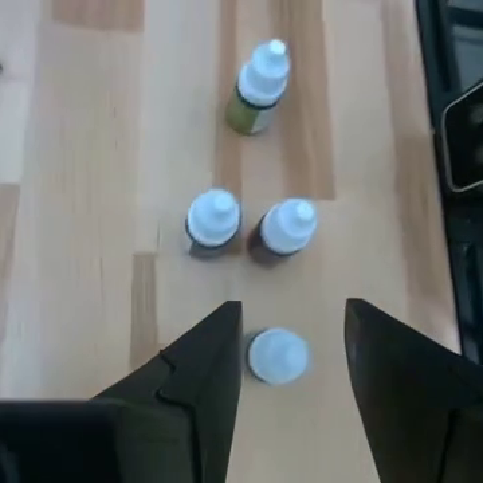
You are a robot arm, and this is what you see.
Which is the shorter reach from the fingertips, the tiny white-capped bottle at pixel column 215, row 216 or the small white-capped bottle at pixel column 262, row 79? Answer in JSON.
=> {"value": "tiny white-capped bottle"}
